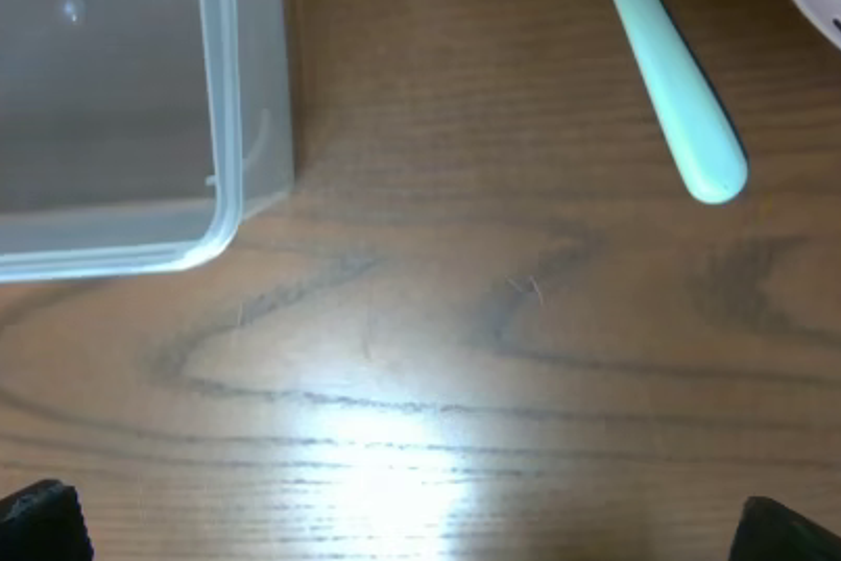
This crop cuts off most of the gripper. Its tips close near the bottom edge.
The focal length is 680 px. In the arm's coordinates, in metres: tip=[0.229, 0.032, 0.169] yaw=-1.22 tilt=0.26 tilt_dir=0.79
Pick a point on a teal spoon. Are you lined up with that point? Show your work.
Teal spoon: at (708, 157)
Spot straight below the gripper: (451, 297)
Gap right in the image ≈ 0.092 m
Gap up in the image ≈ 0.056 m
Image right, in the arm's axes = (cos(yaw), sin(yaw)) = (cos(-1.22), sin(-1.22)) = (0.344, -0.939)
Image up, in the arm's axes = (-sin(yaw), cos(yaw)) = (0.939, 0.344)
Move = gap right × image right + gap up × image up = 0.092 × (0.344, -0.939) + 0.056 × (0.939, 0.344) = (0.084, -0.067) m
New position = tip + move = (0.229, 0.032) + (0.084, -0.067) = (0.313, -0.035) m
Length of the move = √(0.084² + (-0.067)²) = 0.107 m
Lined up (within 0.02 m)? 0.107 ≥ 0.02, so no
